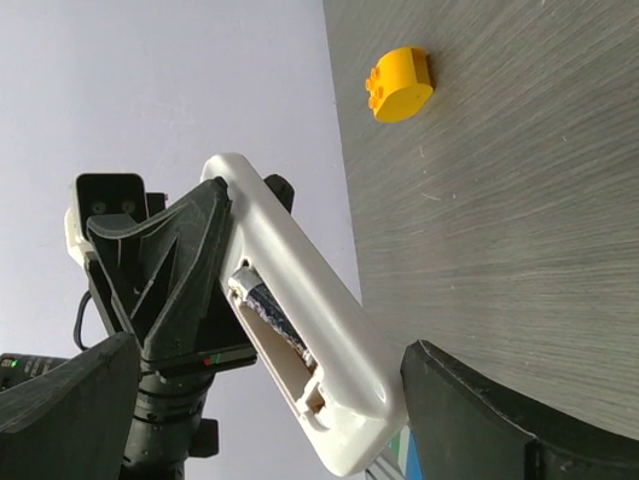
Input: Does the yellow block at <400, 90> measure less than 0.03 m from side to side?
A) No
B) Yes
Output: A) No
